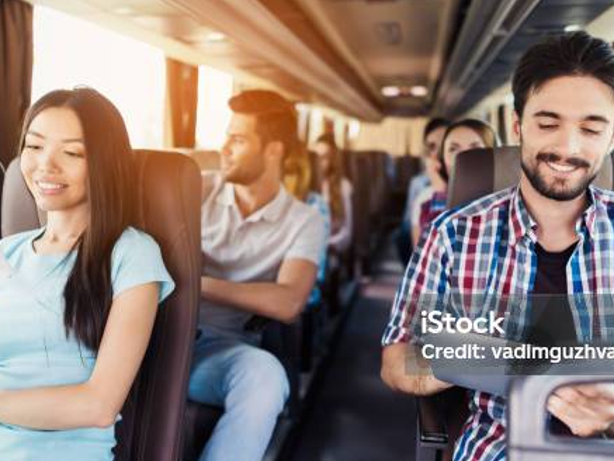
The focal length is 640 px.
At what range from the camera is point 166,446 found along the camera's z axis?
161 centimetres

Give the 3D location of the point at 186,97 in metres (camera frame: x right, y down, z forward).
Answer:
(-1.11, -1.22, 5.93)

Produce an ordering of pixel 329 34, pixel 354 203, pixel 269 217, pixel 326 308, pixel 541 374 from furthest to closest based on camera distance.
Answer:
1. pixel 329 34
2. pixel 354 203
3. pixel 326 308
4. pixel 269 217
5. pixel 541 374

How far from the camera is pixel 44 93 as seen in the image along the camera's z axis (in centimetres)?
149

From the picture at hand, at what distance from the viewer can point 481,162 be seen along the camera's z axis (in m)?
1.93

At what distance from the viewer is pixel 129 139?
154 cm

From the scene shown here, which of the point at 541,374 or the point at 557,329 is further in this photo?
the point at 557,329

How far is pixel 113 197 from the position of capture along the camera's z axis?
148 centimetres

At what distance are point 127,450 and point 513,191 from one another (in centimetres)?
120

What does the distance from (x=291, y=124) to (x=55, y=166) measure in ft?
5.35

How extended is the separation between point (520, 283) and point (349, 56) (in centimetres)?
931

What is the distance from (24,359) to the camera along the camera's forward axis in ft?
4.70

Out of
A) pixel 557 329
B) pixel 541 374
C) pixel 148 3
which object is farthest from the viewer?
pixel 148 3

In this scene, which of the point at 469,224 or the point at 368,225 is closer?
the point at 469,224

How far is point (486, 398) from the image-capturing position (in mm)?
1586

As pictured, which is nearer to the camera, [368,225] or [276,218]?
[276,218]

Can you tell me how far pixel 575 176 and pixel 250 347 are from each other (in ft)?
4.30

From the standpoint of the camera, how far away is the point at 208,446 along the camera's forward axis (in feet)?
6.81

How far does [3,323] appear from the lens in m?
1.42

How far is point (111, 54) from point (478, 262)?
3.15 metres

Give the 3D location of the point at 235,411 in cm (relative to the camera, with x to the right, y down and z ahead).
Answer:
(-24, 60, 211)

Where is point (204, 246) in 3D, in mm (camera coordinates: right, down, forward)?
(-438, 69, 2749)

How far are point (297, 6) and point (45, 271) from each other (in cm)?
608
